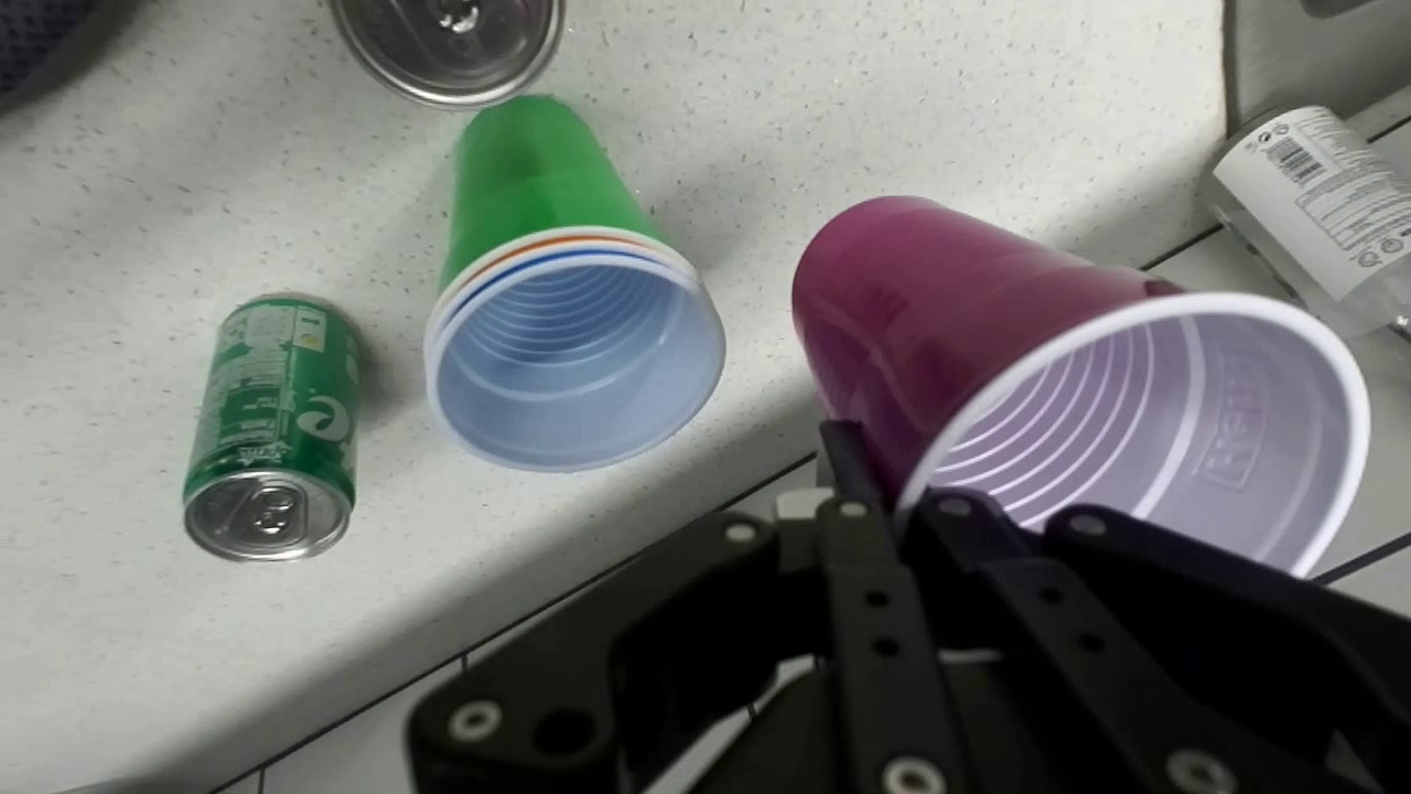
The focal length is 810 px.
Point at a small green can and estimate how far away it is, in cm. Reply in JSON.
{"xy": [276, 397], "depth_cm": 30.5}
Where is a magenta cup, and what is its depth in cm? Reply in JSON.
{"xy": [914, 298], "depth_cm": 15.7}
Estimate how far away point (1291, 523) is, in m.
0.161
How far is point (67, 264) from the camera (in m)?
0.325
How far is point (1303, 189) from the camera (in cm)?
38.4
